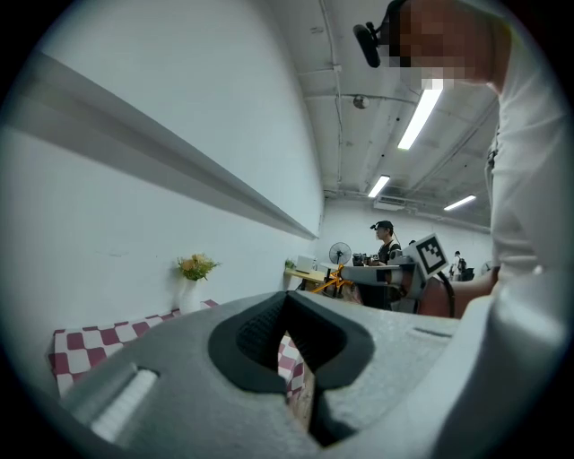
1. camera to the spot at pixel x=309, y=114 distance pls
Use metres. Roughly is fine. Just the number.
1.7
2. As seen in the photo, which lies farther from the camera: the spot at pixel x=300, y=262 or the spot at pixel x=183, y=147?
spot at pixel x=300, y=262
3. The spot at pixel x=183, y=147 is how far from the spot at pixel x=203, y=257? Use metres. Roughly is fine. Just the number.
0.5
